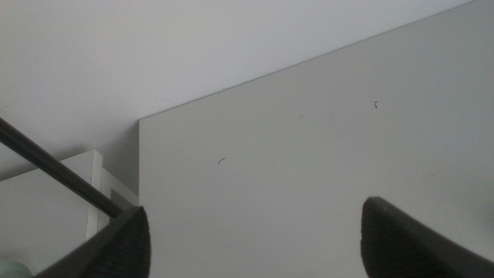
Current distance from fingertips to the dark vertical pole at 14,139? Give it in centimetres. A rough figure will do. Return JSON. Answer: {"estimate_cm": 32}
